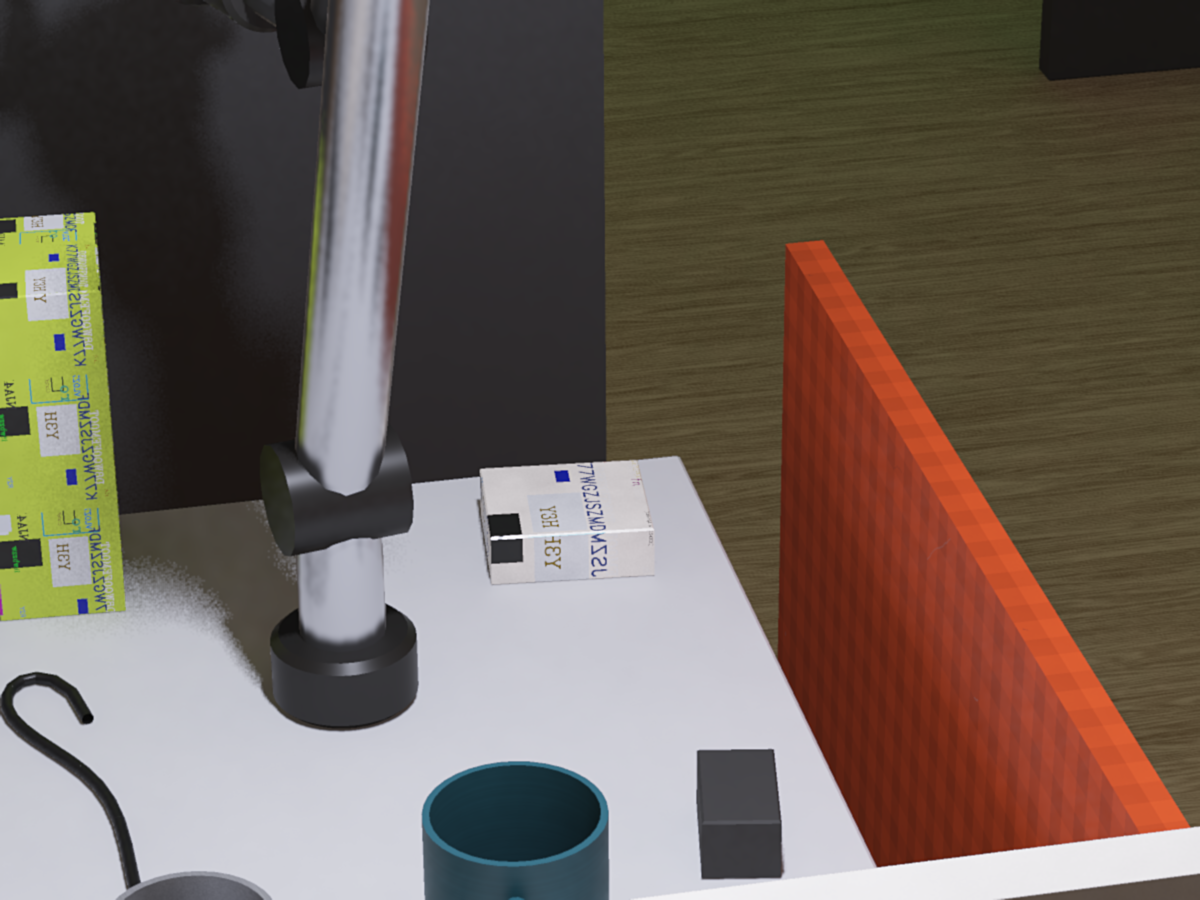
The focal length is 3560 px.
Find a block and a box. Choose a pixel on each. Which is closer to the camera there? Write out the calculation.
Block: pixel (738, 813), depth ≈ 152.2 cm
Box: pixel (566, 522), depth ≈ 175.1 cm
Depths: 152.2 < 175.1
Closer to the camera: block
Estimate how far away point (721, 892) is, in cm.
92.5
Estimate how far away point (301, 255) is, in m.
2.036
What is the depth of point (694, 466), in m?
3.428
